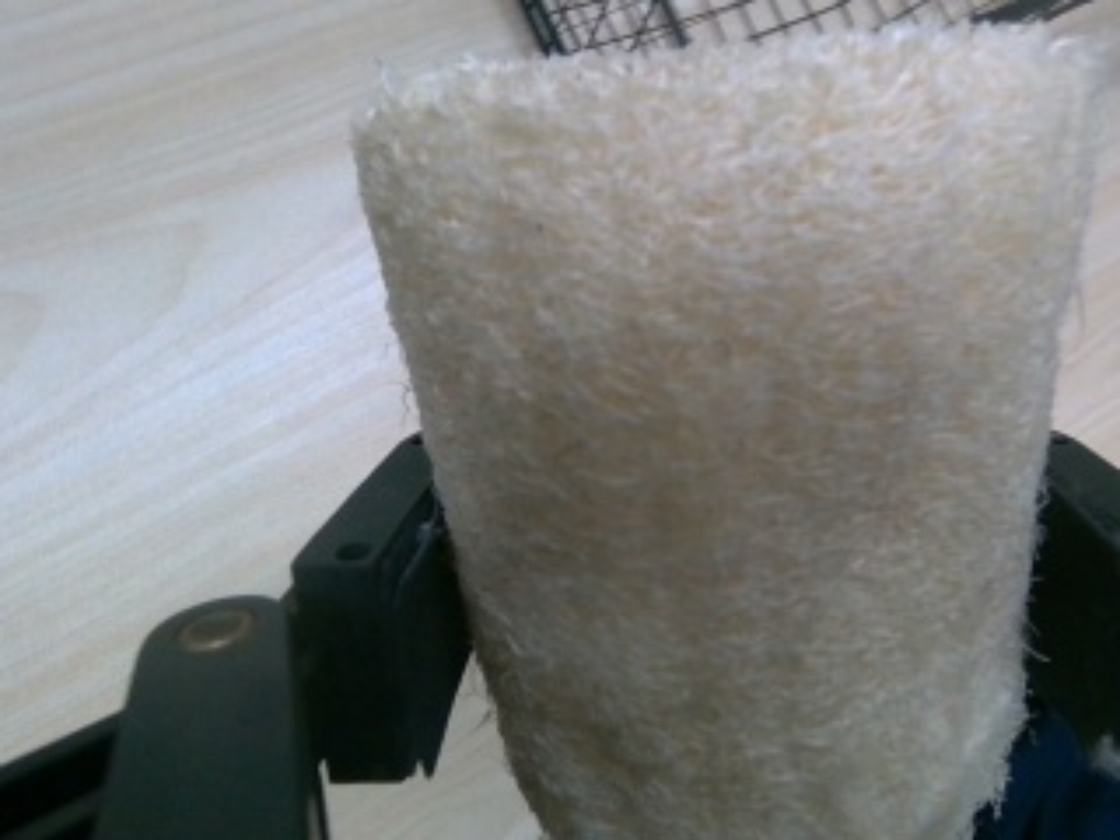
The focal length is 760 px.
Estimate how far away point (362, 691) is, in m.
0.069
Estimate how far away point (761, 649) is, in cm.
6.3
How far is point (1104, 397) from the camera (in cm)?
30.0
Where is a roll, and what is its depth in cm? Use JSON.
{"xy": [729, 439], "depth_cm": 5.5}
